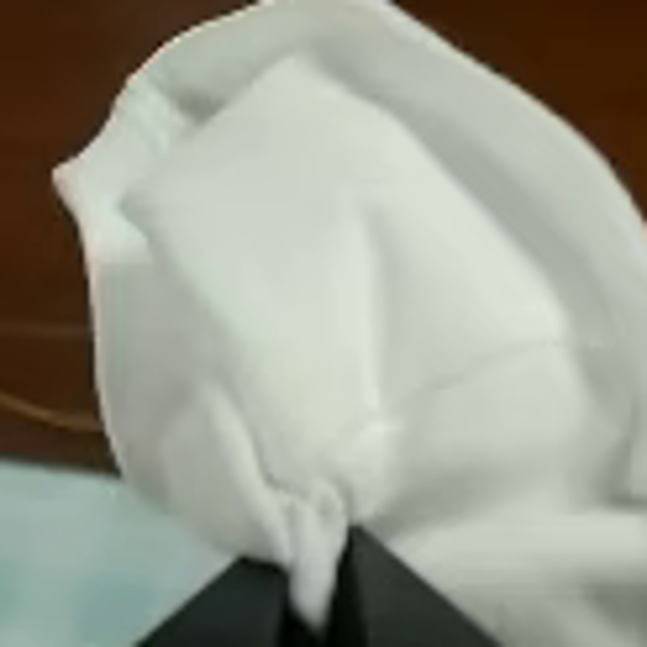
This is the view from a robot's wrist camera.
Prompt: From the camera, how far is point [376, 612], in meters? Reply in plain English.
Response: Roughly 0.160 metres from the viewpoint.

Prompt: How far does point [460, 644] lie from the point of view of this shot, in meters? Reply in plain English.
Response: I'd estimate 0.148 metres.

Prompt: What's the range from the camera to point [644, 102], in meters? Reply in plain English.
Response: Looks like 0.687 metres.

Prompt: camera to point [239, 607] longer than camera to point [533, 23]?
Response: no

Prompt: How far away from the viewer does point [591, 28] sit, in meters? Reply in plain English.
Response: The camera is 0.723 metres from point [591, 28].

